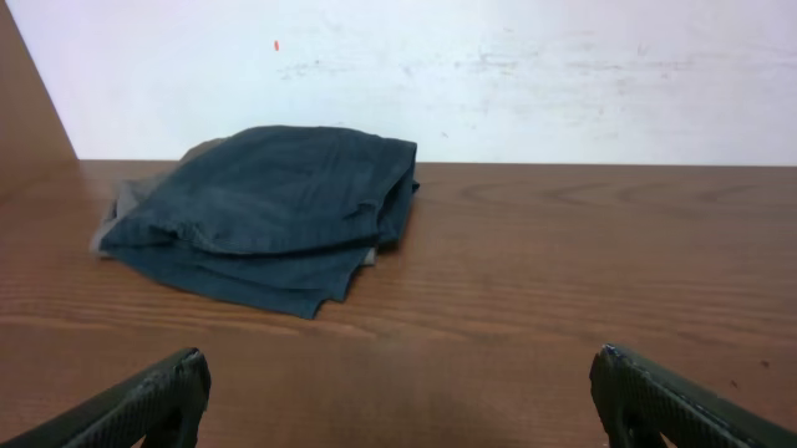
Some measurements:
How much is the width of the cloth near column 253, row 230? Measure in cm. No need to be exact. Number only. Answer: 24
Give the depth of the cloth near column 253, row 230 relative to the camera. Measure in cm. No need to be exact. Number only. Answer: 36
